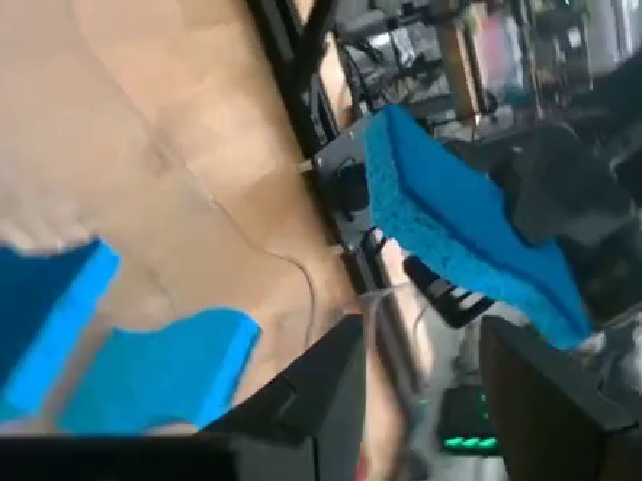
Input: Sideways move to line up with the bright blue sponge at (437,201), please. Use cm.
Output: Maybe 1.1 cm right.
Input: Forward distance along the tool axis, fingertips to the bright blue sponge at (437,201), in cm?
Output: The bright blue sponge at (437,201): 5.3 cm.
Input: Along the gripper's own up/down axis, how far is the bright blue sponge at (437,201) from the gripper's pointing line, in cm?
Output: Move 2.0 cm up.
